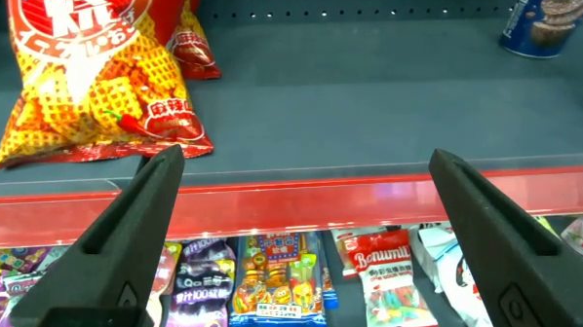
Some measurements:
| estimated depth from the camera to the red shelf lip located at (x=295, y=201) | 9.4 inches |
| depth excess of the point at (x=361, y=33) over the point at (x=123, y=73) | 8.1 inches |
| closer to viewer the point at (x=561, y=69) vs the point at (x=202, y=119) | The point at (x=202, y=119) |
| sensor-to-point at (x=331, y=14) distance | 18.1 inches |
